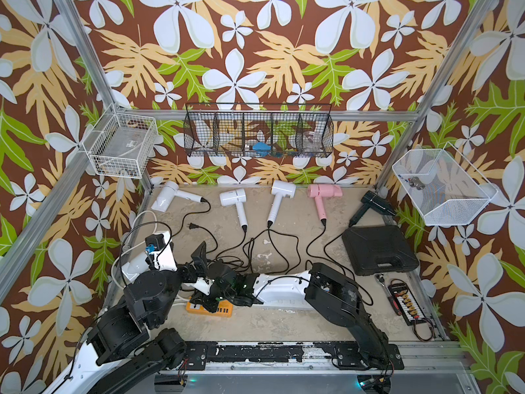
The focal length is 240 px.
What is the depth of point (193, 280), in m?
0.563
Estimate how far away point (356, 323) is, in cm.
52.0
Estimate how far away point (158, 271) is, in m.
0.458
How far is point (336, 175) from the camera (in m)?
1.227
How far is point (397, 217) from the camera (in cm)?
112.5
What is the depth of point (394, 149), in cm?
109.6
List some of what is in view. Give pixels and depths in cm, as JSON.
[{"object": "pink hair dryer", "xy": [317, 191], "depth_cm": 113.5}, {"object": "ratchet wrench tool set", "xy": [405, 304], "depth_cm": 84.9}, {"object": "white hair dryer", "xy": [169, 190], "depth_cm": 114.6}, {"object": "black plastic tool case", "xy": [371, 250], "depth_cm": 93.5}, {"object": "black mounting rail", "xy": [194, 356], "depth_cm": 75.6}, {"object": "black hair dryer", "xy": [373, 200], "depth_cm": 110.9}]
